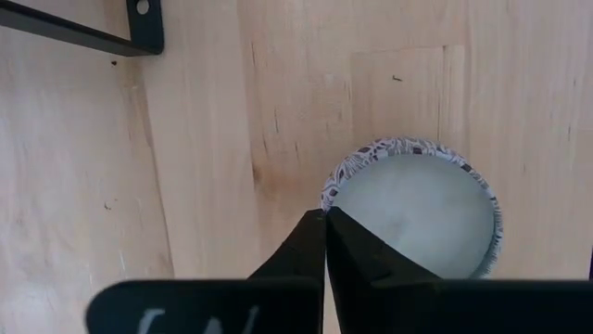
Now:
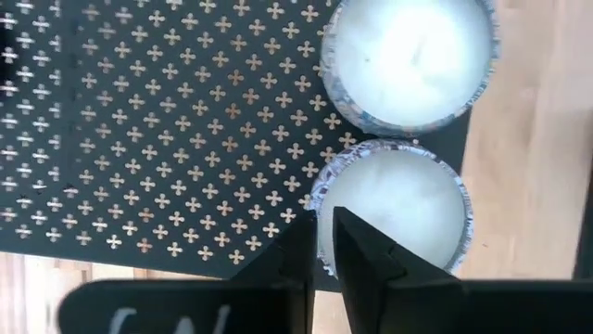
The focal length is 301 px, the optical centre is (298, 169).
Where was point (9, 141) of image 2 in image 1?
out of view
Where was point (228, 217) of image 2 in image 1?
out of view
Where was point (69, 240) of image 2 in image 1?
out of view
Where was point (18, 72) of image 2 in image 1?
out of view
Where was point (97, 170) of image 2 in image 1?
out of view
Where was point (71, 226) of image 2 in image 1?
out of view
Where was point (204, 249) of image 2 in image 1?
out of view
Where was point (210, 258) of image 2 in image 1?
out of view
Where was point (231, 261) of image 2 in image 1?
out of view
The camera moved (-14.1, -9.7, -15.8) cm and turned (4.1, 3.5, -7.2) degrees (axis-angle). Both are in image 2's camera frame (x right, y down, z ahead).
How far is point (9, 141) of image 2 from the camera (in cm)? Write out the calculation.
Same point in image 1: out of view, so can't triangulate
Depth by eye ≈ 14.2 cm
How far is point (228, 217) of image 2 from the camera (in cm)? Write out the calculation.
Same point in image 1: out of view, so can't triangulate
Depth by eye ≈ 14.6 cm
